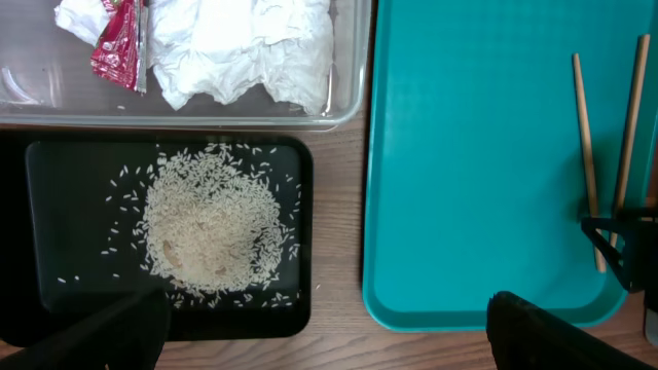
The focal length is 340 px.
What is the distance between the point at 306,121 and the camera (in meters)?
0.315

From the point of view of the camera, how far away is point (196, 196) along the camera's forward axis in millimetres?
318

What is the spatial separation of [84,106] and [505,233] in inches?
17.07

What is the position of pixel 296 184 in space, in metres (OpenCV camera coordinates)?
(-0.033, -0.002, 0.329)

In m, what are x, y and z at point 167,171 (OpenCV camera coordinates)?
(-0.153, -0.014, 0.312)

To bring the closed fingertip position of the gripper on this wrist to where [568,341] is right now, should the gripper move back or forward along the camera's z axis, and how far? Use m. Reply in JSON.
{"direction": "back", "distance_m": 0.029}

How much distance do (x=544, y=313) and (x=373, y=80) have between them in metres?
0.272

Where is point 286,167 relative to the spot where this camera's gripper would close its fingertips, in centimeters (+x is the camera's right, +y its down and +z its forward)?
(-4.2, -5.3, 23.0)

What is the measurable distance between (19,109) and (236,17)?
0.213 meters

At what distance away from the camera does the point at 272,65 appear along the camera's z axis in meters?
0.291

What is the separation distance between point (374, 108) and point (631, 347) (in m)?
0.427

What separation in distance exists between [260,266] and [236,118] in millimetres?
147

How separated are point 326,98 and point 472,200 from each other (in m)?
0.186

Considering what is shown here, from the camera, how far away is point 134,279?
326 mm

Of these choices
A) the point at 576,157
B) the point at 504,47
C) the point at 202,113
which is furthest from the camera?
the point at 576,157

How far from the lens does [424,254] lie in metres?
0.354

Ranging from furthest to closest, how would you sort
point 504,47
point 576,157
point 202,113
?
1. point 576,157
2. point 504,47
3. point 202,113

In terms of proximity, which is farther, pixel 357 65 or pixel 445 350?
pixel 445 350

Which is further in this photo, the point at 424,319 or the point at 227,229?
the point at 424,319

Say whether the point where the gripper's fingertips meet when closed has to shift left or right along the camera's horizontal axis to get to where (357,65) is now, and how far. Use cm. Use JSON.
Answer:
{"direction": "right", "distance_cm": 2.6}

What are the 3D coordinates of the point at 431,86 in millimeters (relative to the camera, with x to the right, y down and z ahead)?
(100, -98, 328)

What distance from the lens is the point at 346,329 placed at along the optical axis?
36.0 cm

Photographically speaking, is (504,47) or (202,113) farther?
(504,47)

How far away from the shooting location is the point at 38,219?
30.9 cm

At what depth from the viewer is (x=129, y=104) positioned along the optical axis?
0.986ft

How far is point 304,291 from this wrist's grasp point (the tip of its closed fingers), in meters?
0.261

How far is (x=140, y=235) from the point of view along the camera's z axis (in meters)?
0.319
